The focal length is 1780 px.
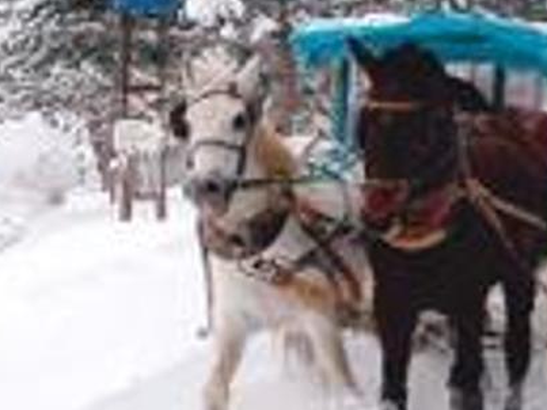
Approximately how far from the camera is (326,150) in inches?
383

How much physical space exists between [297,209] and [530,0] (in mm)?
14188

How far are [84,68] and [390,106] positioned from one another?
46.2ft

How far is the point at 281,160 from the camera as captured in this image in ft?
26.0

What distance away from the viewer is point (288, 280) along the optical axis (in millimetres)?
7858

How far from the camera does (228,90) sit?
293 inches

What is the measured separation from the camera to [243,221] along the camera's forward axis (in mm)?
7629

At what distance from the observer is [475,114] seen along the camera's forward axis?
8.30 metres

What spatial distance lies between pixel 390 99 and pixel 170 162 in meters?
11.1

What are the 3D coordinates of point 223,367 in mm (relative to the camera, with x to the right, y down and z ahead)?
(-229, 741, 8144)

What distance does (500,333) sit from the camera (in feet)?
30.6

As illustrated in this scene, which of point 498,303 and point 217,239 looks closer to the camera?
point 217,239

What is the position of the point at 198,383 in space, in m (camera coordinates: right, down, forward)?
(-0.40, 0.96, 9.57)

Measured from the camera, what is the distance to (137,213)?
18.5 meters

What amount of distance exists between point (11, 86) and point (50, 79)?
728 millimetres

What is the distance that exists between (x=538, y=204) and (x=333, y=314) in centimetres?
132

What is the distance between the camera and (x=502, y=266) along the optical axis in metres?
8.20

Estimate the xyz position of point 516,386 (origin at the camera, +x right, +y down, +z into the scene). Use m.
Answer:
(1.15, 0.86, 8.39)

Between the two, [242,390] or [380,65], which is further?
[242,390]

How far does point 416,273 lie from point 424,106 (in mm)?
788
